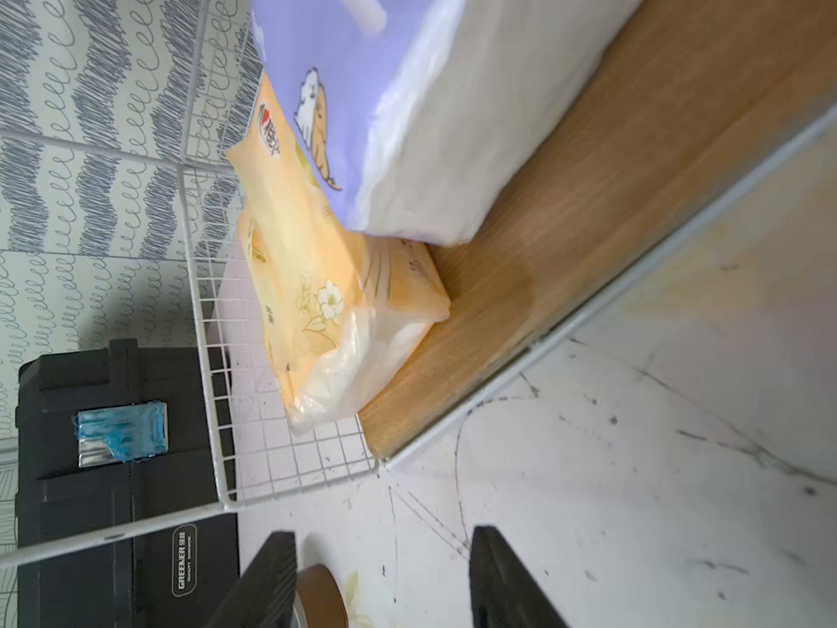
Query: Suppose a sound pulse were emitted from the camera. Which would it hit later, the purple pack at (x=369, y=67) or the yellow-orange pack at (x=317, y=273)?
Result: the yellow-orange pack
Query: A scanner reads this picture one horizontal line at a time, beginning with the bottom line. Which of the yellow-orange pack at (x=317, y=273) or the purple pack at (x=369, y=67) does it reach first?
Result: the yellow-orange pack
